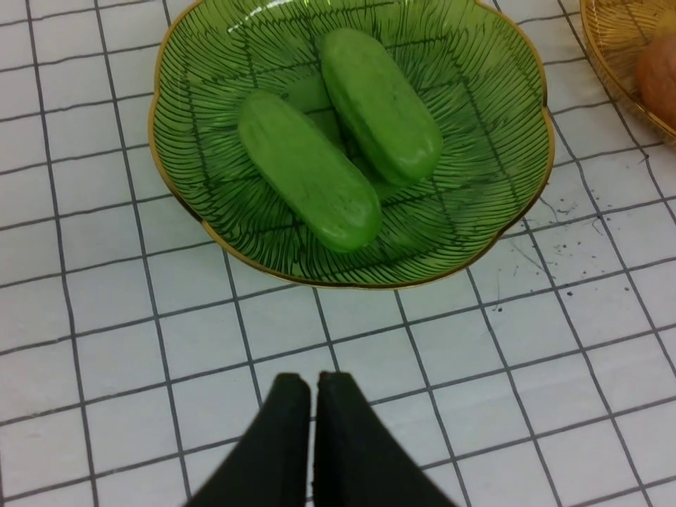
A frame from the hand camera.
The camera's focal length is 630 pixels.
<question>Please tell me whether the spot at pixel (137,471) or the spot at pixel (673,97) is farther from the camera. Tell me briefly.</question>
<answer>The spot at pixel (673,97) is the farther one.</answer>
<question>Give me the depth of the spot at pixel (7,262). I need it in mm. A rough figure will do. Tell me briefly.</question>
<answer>Estimated at 371 mm.</answer>
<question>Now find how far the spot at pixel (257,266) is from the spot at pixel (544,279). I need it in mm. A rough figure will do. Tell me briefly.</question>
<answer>About 181 mm, straight-line.</answer>
